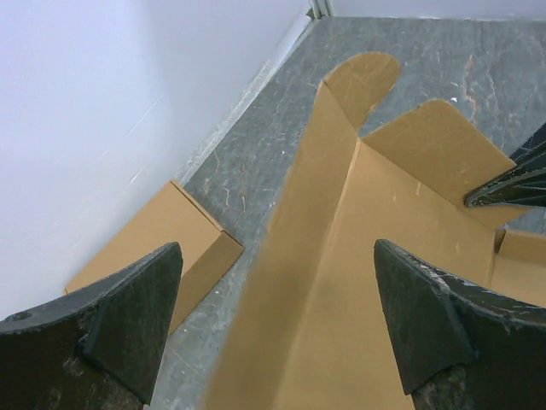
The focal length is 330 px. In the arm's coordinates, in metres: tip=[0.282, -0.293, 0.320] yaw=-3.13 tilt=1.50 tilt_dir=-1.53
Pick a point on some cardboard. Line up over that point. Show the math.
Cardboard: pixel (308, 346)
Spot straight below the gripper: (325, 301)
Error right in the image ≈ -0.014 m
Error up in the image ≈ -0.025 m
Image right, in the arm's axes = (cos(yaw), sin(yaw)) = (cos(-3.13), sin(-3.13)) = (-1.000, -0.012)
Image up, in the arm's axes = (-sin(yaw), cos(yaw)) = (0.012, -1.000)
Move = error right × image right + error up × image up = -0.014 × (-1.000, -0.012) + (-0.025) × (0.012, -1.000) = (0.014, 0.025) m
New position = tip + move = (0.282, -0.293) + (0.014, 0.025) = (0.296, -0.268) m
Distance to move = √(0.014² + 0.025²) = 0.029 m
Already lined up (within 0.02 m)? 0.029 ≥ 0.02, so no
